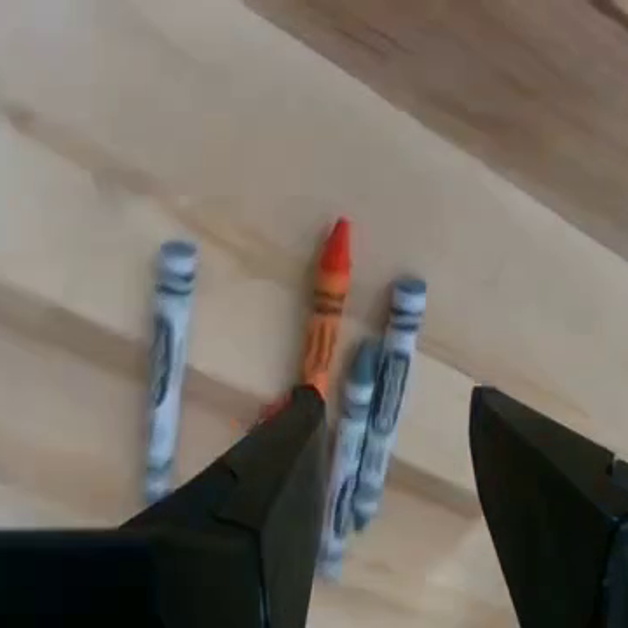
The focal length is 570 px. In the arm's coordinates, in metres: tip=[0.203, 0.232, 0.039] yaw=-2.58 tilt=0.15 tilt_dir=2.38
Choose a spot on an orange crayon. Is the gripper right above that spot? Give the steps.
Orange crayon: at (327, 306)
Where the gripper would land: (386, 292)
Error right in the image ≈ -0.016 m
Error up in the image ≈ -0.001 m
Image right, in the arm's axes = (cos(yaw), sin(yaw)) = (cos(-2.58), sin(-2.58)) = (-0.846, -0.533)
Image up, in the arm's axes = (-sin(yaw), cos(yaw)) = (0.533, -0.846)
Move = error right × image right + error up × image up = -0.016 × (-0.846, -0.533) + (-0.001) × (0.533, -0.846) = (0.013, 0.009) m
Target = tip + move = (0.203, 0.232) + (0.013, 0.009) = (0.216, 0.241) m
Distance to move = √(0.013² + 0.009²) = 0.016 m
Lined up (within 0.02 m)? 0.016 < 0.02, so yes
